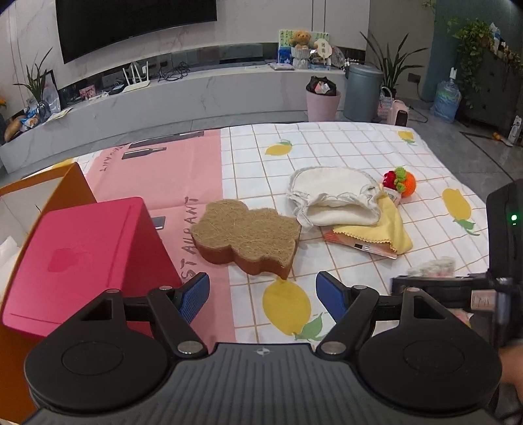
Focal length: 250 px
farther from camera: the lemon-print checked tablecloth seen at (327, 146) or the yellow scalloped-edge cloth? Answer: the lemon-print checked tablecloth
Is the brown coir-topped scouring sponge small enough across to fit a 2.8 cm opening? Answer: no
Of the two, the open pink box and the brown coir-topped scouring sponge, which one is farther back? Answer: the brown coir-topped scouring sponge
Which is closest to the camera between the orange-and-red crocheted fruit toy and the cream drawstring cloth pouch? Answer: the cream drawstring cloth pouch
